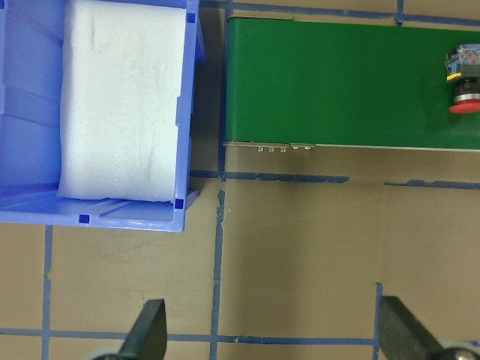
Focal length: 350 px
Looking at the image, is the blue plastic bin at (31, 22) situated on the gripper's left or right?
left
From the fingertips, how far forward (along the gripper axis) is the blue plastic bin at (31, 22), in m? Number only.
0.248
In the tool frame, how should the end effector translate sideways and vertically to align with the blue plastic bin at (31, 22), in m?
left by 0.250 and up by 0.207
